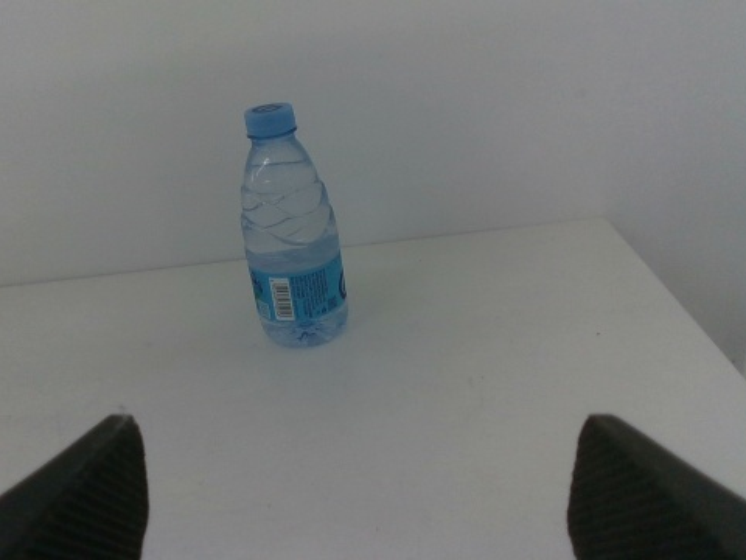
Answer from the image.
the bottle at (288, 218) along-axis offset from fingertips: 33.6 centimeters
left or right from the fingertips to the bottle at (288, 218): left
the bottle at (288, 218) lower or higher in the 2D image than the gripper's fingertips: higher
